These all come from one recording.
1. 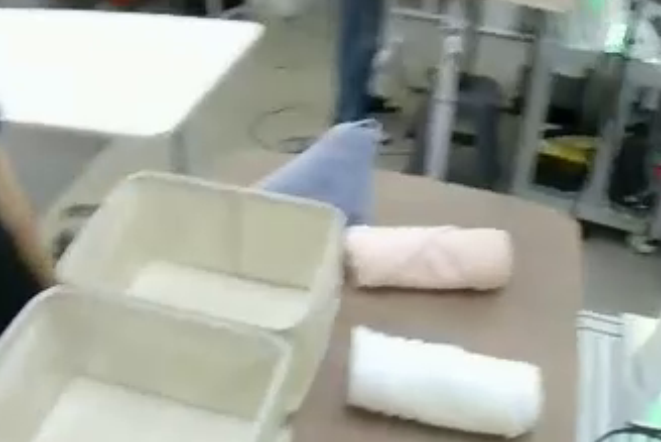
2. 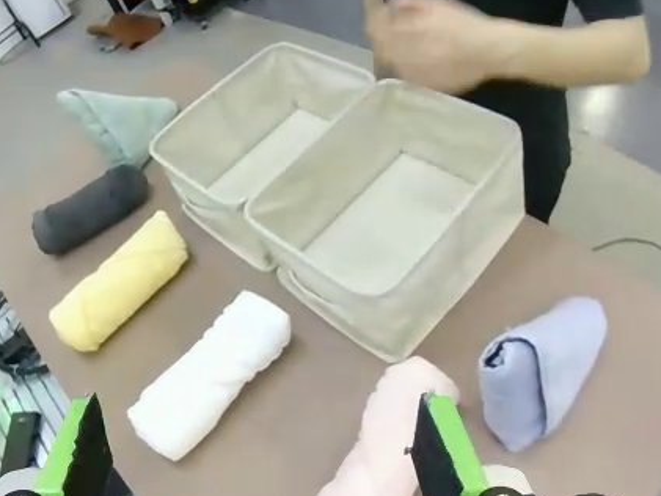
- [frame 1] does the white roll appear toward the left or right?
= right
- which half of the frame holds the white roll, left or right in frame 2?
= left
